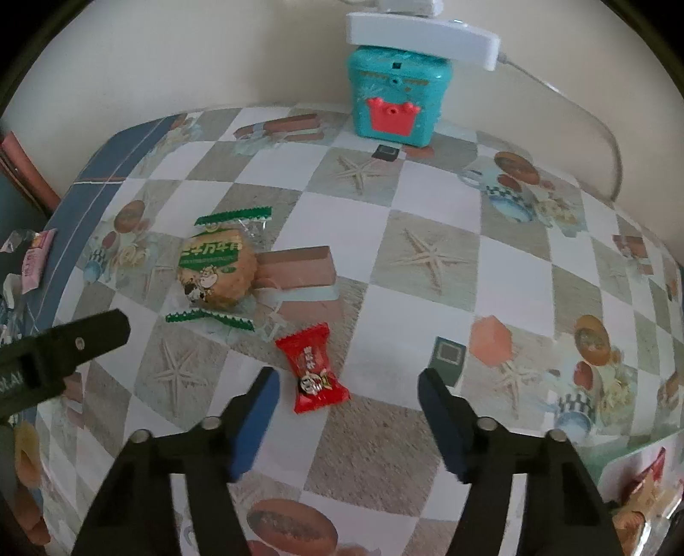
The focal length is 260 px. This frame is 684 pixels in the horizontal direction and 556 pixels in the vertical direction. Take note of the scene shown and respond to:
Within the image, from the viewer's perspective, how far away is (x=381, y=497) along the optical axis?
0.111m

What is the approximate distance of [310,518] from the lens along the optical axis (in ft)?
0.350

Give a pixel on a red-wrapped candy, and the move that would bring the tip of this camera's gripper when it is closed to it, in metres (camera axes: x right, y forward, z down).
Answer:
[314,372], offset (-0.017, -0.007, -0.003)

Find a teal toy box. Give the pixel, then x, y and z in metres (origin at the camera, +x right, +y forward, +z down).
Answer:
(397, 99), at (0.039, 0.156, -0.156)

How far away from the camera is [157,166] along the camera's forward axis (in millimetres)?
214

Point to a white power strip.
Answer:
(423,36)

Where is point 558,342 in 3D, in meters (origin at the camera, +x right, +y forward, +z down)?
(0.145, 0.135, 0.028)

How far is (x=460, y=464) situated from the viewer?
62 mm

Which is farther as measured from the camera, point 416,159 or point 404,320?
point 416,159

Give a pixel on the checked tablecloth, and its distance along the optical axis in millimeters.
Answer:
(427,299), 150 millimeters

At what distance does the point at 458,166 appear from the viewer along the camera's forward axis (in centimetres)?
19.3

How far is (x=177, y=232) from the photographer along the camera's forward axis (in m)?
0.176

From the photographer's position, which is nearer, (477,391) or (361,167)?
(477,391)

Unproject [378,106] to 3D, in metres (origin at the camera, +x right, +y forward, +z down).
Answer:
(0.026, 0.168, -0.157)

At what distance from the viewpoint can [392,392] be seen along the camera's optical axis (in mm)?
132

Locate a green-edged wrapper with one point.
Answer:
[215,269]

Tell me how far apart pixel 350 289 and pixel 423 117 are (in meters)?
0.155

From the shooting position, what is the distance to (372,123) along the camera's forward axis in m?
0.189

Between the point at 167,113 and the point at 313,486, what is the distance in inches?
19.85

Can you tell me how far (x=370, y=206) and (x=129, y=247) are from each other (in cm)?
21.3

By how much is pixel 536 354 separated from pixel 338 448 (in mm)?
134

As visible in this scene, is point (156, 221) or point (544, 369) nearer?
point (544, 369)

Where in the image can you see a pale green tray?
(616, 466)
